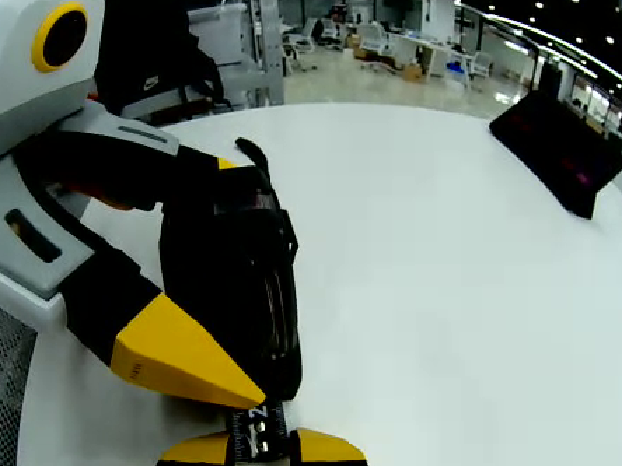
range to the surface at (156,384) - 7.4 cm.
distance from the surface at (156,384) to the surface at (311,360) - 8.9 cm.
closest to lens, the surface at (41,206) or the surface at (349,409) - The surface at (41,206).
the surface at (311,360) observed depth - 14.5 cm.
